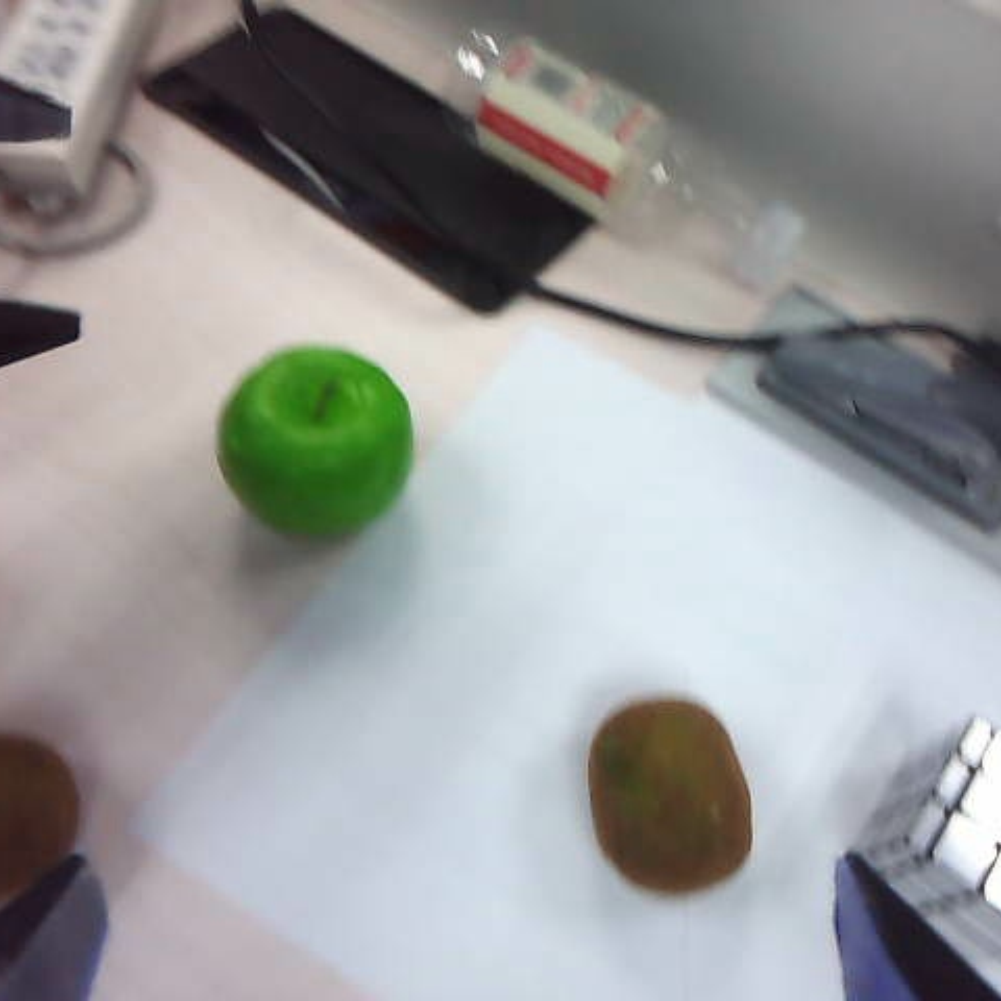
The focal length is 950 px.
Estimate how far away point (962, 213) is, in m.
0.45
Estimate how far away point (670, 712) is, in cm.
35.6
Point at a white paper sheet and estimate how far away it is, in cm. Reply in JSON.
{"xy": [605, 541], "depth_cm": 43.7}
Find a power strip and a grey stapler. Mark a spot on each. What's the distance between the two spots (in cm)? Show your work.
Power strip: pixel (71, 51), depth: about 50.9 cm
Grey stapler: pixel (943, 428), depth: about 43.4 cm
Gap across the image: about 48.2 cm
Depth gap = 50.9 - 43.4 = 7.5 cm
Total distance = sqrt(gap across the image^2 + depth gap^2) = sqrt(48.2^2 + 7.5^2) = 48.8 cm
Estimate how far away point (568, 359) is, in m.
0.49
